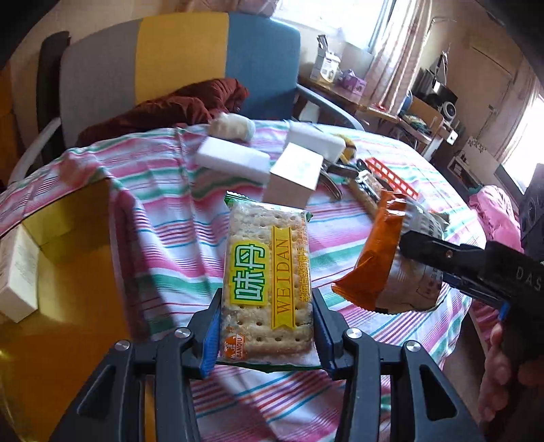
please estimate depth for the pale cardboard box at pixel column 292, row 177
No need to be exact. 22 centimetres
Between the surface at column 125, row 124 and the pale cardboard box at pixel column 292, row 177, how far is it? No need to be exact. 55 centimetres
Tell me the distance from the viewpoint to the surface at column 159, row 154. No need to be exact. 28 centimetres
Let me know the depth of the surface at column 393, row 310. No need to be exact. 12 centimetres
depth check: the surface at column 177, row 160 vs the surface at column 237, row 274, which is farther The surface at column 177, row 160
